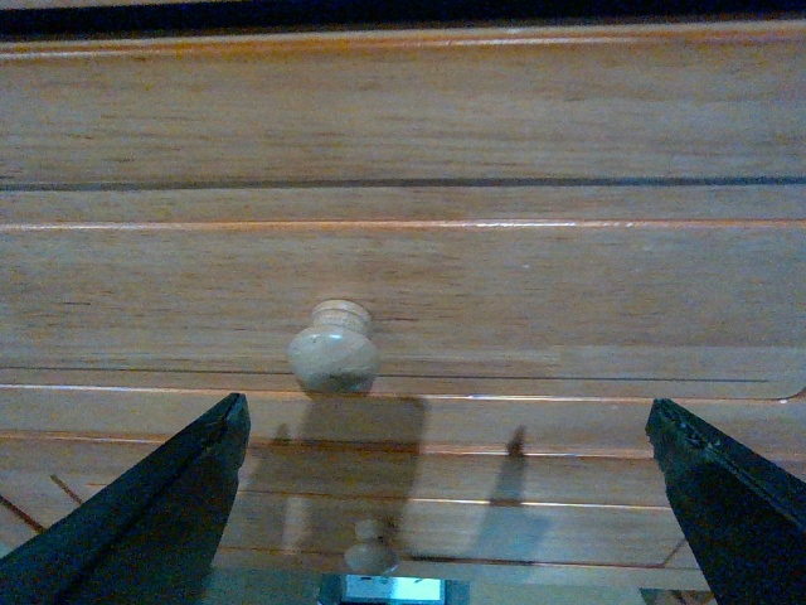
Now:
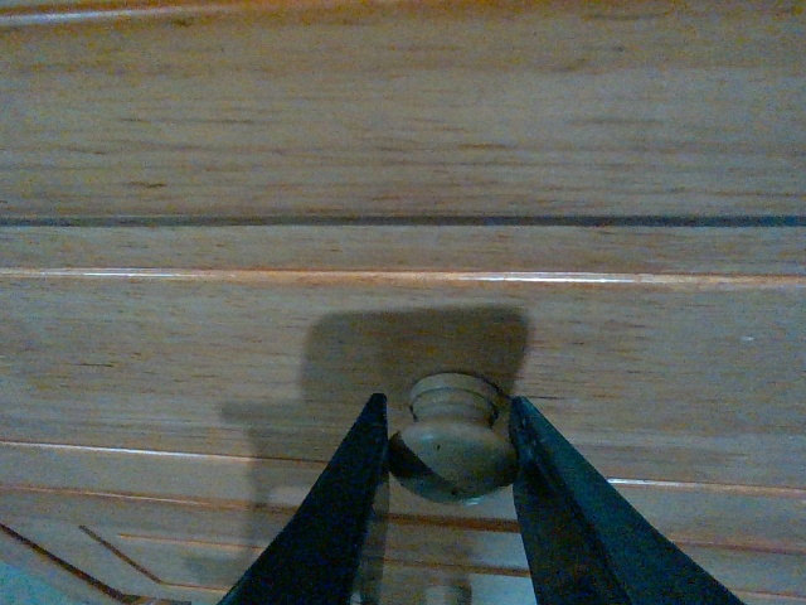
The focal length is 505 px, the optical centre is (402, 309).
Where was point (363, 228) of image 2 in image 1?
[263, 189]
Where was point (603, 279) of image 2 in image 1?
[422, 223]
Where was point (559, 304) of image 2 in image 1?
[400, 243]
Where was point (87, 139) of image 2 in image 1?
[79, 128]
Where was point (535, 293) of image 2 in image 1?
[383, 235]
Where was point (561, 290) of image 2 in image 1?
[398, 233]
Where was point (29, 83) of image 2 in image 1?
[43, 92]
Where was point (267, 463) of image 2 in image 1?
[211, 396]
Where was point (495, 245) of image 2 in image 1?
[350, 200]
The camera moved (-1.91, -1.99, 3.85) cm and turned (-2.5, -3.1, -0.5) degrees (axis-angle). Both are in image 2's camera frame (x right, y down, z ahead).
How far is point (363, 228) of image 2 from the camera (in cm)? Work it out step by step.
Same point in image 1: (263, 189)
Lens distortion: small
With the camera's turn undone = (263, 189) rotated by (2.5, 3.1, 0.5) degrees = (292, 166)
Shift in x = 292 - 363 = -71 px
Pixels from centre = 292 - 402 = -110 px
Depth = (focal length · move right - pixels from centre · move ahead) / shift = (505 · (-1.91) - (-110) · 3.85) / (-71) = (-964.55 - (-423.5)) / (-71) = -541.05 / (-71) = 7.6 cm
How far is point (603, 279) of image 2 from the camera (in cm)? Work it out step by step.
Same point in image 1: (422, 223)
Lens distortion: small
With the camera's turn undone = (422, 223) rotated by (2.5, 3.1, 0.5) degrees = (451, 200)
Shift in x = 451 - 603 = -152 px
Pixels from centre = 451 - 402 = 49 px
Depth = (focal length · move right - pixels from centre · move ahead) / shift = (505 · (-1.91) - 49 · 3.85) / (-152) = (-964.55 - 188.65) / (-152) = -1153.2 / (-152) = 7.6 cm
